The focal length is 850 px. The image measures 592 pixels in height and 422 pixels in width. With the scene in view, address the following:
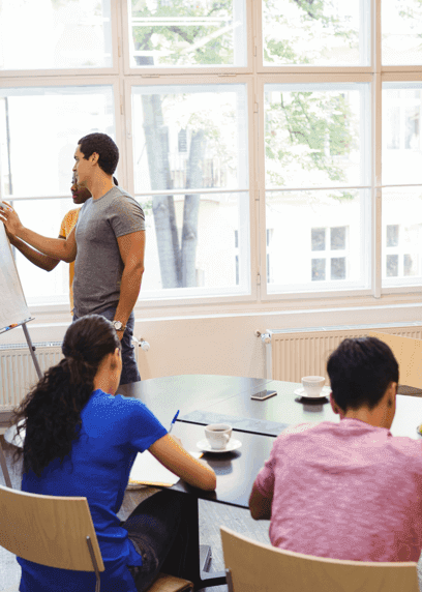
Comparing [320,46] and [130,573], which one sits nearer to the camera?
[130,573]

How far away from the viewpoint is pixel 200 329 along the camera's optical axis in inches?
210

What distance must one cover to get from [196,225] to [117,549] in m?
3.56

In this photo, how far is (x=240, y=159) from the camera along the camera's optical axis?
5556mm

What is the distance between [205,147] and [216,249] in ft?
2.13

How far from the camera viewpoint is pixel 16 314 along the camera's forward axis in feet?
14.5

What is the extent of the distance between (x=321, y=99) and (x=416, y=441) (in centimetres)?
414

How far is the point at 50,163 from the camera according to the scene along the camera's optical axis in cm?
534

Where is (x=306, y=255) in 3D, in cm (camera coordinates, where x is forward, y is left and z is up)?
(573, -64, 27)

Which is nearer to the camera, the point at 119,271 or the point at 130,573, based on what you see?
the point at 130,573

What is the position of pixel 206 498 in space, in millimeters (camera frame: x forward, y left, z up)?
(2195, 12, -527)

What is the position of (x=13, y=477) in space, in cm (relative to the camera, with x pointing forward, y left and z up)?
(443, 104, -95)

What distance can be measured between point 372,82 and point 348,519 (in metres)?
4.37

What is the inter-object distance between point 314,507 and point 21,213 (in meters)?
3.99

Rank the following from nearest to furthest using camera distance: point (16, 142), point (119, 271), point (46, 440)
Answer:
1. point (46, 440)
2. point (119, 271)
3. point (16, 142)

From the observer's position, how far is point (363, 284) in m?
5.80

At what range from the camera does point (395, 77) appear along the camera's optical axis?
564cm

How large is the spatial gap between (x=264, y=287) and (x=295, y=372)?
1.97 feet

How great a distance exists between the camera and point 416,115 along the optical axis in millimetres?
5796

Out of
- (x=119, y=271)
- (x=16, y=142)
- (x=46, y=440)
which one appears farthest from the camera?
(x=16, y=142)

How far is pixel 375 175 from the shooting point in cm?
563

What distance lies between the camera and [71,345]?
228 centimetres

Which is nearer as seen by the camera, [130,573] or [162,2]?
[130,573]
